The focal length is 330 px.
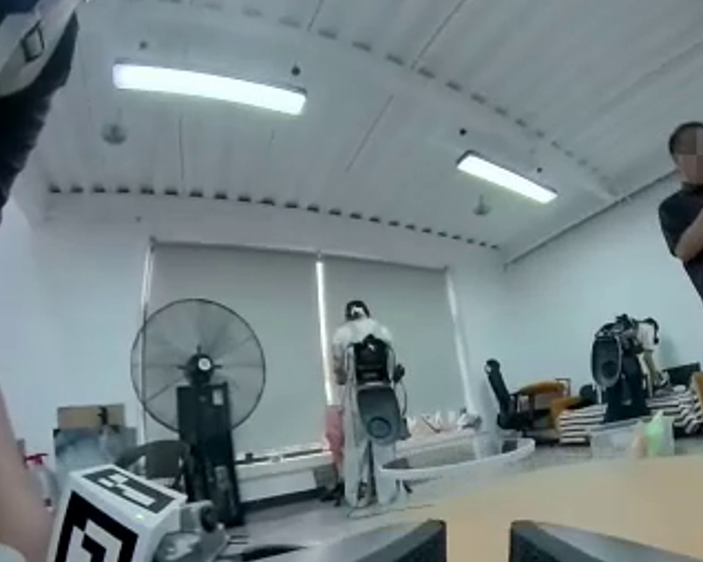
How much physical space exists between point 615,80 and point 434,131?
1.58m

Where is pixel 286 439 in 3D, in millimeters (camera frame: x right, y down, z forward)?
(-713, 1503, 3173)

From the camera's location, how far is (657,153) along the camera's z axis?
8.524 ft

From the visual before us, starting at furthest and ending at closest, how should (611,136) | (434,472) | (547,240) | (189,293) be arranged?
(547,240)
(189,293)
(611,136)
(434,472)

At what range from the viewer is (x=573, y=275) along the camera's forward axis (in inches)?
144.89

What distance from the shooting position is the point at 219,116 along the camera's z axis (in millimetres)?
2711

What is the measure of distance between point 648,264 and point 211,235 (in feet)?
15.43

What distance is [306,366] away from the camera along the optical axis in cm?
353.3

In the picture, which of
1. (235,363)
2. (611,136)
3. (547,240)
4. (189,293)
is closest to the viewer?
(235,363)

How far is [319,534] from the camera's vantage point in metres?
1.74

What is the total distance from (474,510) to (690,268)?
1318 millimetres

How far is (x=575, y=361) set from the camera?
3441 millimetres

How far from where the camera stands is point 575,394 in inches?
130.30

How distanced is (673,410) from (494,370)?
2.01 meters

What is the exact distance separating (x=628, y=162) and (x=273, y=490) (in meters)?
4.93

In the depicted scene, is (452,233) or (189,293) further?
(452,233)

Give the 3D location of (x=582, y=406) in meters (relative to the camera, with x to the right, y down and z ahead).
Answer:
(2.550, 1.359, 2.934)

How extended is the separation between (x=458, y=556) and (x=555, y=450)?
331.3cm

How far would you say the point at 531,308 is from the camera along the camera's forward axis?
4260 millimetres

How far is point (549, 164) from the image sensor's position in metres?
2.88

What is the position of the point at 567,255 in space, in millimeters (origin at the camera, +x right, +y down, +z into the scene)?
(2768, -461, 3828)

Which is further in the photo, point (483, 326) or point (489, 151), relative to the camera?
point (483, 326)

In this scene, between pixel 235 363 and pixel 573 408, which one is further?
pixel 573 408
